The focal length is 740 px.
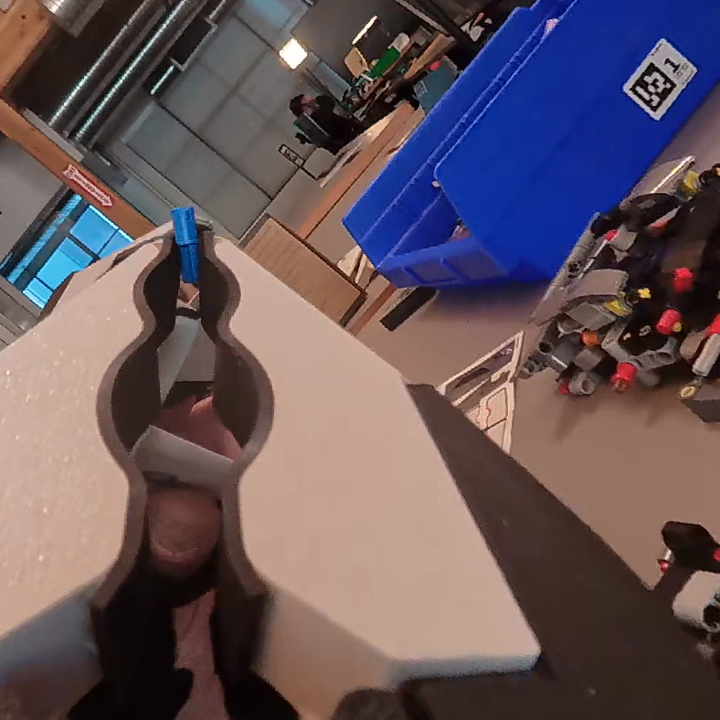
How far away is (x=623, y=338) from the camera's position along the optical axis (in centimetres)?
32.4

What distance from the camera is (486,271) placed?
49.3cm

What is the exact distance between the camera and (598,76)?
474 millimetres

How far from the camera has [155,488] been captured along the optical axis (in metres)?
0.20

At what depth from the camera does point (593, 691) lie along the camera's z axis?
0.07 m
